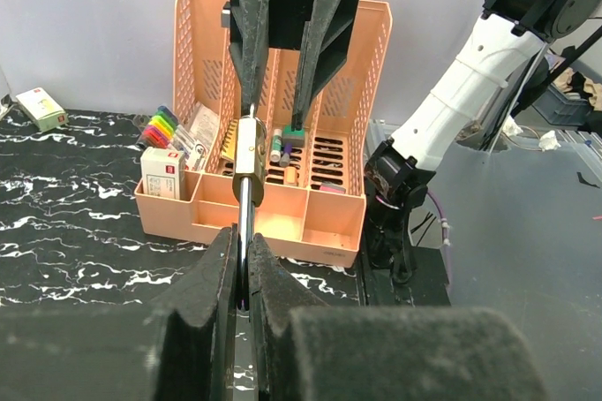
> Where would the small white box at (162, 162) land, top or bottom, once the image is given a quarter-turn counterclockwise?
Bottom
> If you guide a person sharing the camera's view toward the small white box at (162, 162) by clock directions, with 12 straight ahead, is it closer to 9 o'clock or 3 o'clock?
9 o'clock
